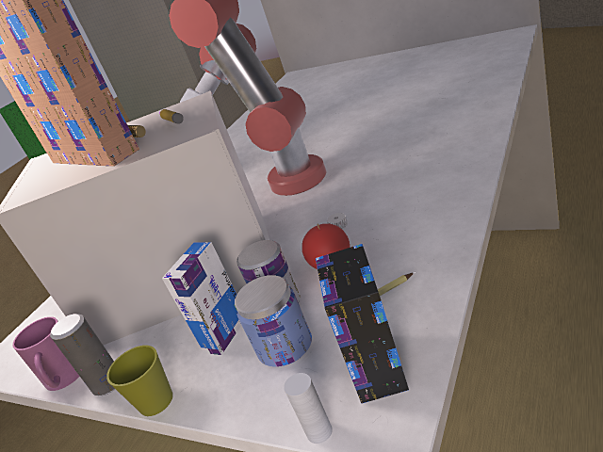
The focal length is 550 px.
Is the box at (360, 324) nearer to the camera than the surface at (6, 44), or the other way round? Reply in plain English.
The box at (360, 324) is closest.
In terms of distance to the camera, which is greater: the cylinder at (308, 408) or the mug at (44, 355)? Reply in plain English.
That's the mug.
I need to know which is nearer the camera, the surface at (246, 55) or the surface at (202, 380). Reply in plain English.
Pretty sure it's the surface at (202, 380).
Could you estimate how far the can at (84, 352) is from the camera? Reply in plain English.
Roughly 827 millimeters.
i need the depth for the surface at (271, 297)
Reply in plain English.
Maybe 764 millimeters.
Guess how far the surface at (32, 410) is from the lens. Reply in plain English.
The depth is 2155 millimeters.
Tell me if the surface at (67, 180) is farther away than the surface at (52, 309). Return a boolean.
False
